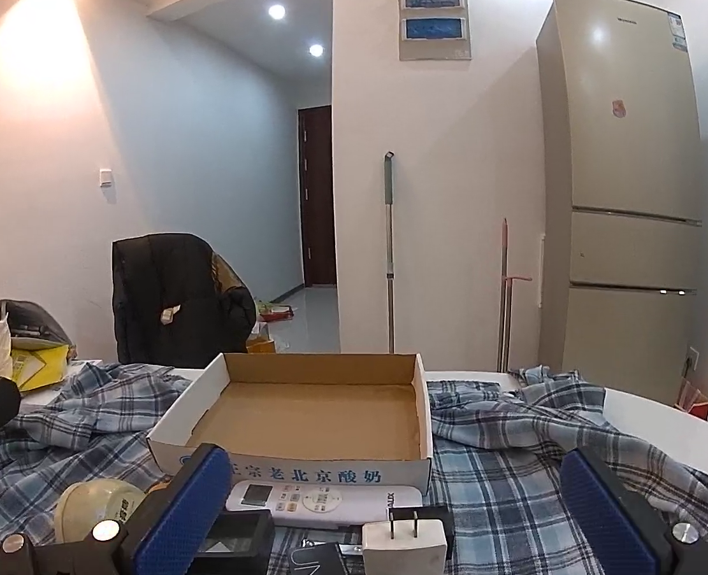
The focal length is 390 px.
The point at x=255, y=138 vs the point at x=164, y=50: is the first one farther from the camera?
Yes
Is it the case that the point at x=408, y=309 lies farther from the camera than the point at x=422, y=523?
Yes
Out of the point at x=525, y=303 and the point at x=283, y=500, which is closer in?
The point at x=283, y=500
